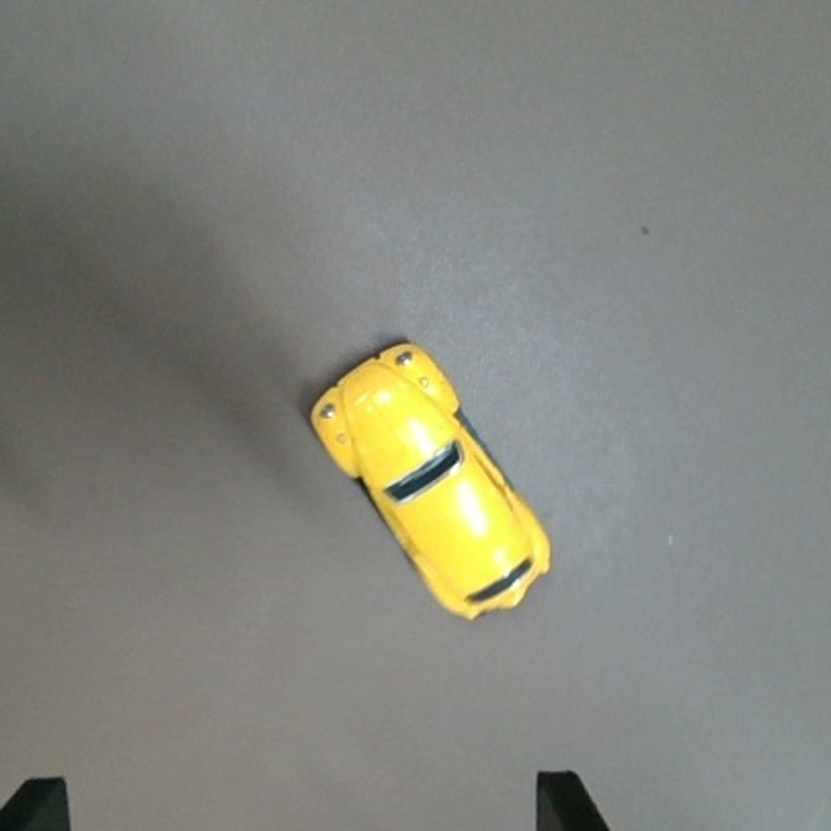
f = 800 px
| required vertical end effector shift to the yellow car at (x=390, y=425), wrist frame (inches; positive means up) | +2.8 |
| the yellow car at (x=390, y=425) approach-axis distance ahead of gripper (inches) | 3.5 |
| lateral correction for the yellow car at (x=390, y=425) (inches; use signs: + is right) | +0.9 |
